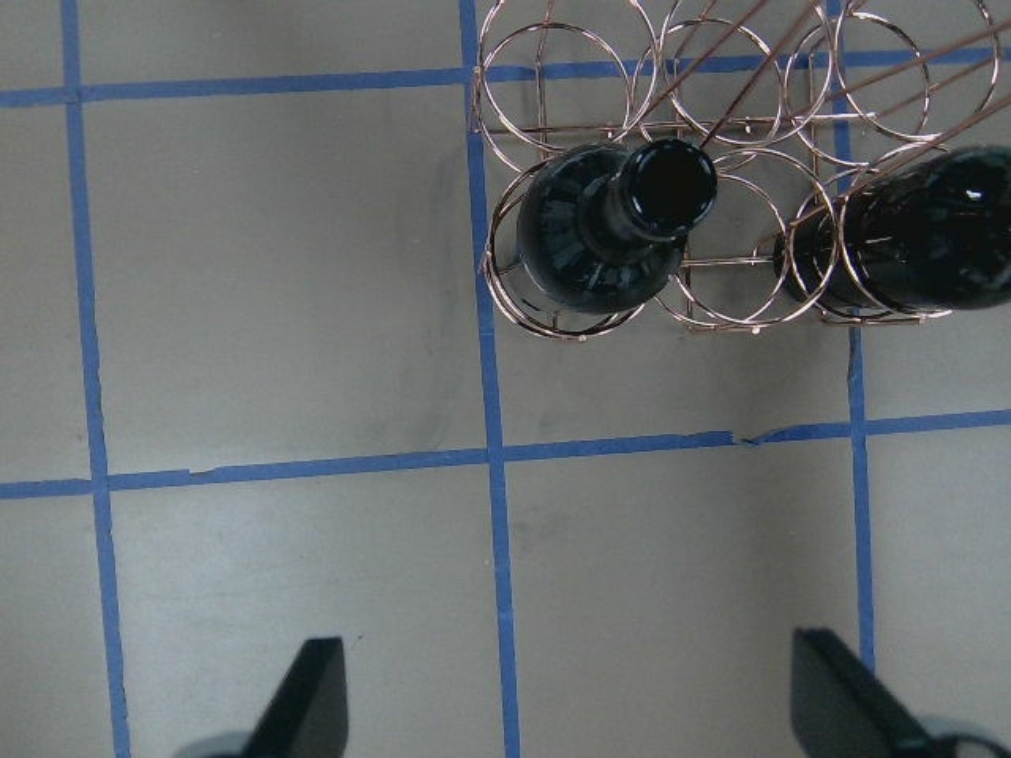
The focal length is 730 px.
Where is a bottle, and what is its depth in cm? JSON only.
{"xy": [585, 193], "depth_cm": 27.8}
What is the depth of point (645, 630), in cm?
47.5
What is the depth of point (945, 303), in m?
0.317
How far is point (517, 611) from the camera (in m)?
0.469
